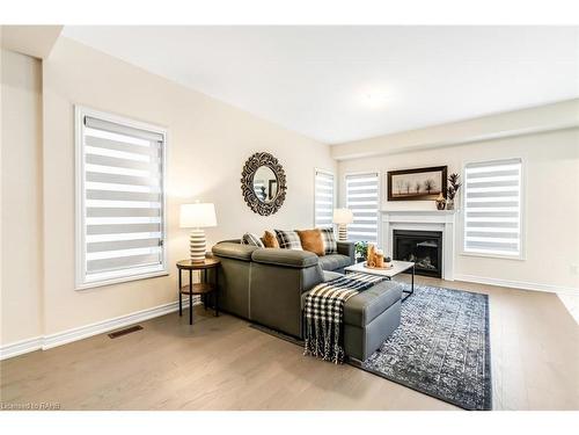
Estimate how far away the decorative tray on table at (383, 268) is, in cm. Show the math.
Opposite edges: (363, 266), (394, 266)
Real size ≈ 39.9 cm
Size in the image = 394 − 363 = 31 px
Focal length ≈ 270 px
Depth = focal length × real size ÷ size in the image = 270 × 39.9 ÷ 31 = 347.5 cm
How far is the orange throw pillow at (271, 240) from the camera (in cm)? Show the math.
Opposite edges: (269, 230), (269, 248)
Real size ≈ 23.9 cm
Size in the image = 248 − 230 = 18 px
Depth = focal length × real size ÷ size in the image = 270 × 23.9 ÷ 18 = 358.5 cm
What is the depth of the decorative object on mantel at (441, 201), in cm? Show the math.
Opposite edges: (441, 192), (440, 210)
Real size ≈ 31.2 cm
Size in the image = √((441 − 440)² + (210 − 192)²) = 18 px
Depth = focal length × real size ÷ size in the image = 270 × 31.2 ÷ 18 = 468.0 cm
